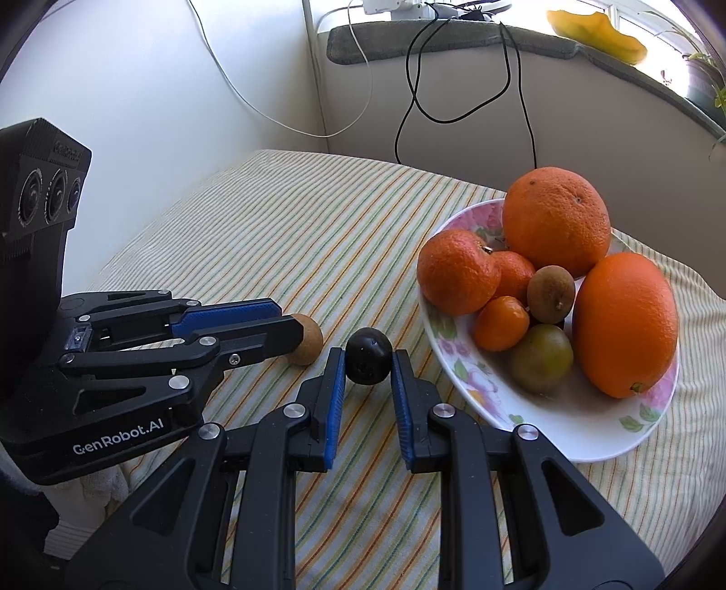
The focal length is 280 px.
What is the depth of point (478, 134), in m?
0.368
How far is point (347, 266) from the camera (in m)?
0.195
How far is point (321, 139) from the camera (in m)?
0.529
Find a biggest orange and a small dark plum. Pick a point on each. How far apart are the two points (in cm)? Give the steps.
Biggest orange: pixel (556, 220), depth ≈ 11.6 cm
Small dark plum: pixel (369, 351), depth ≈ 11.3 cm
Gap across the image ≈ 11.4 cm
Depth gap = 11.6 - 11.3 = 0.3 cm
Straight-line distance = sqrt(gap across the image^2 + depth gap^2) = sqrt(11.4^2 + 0.3^2) = 11.4 cm
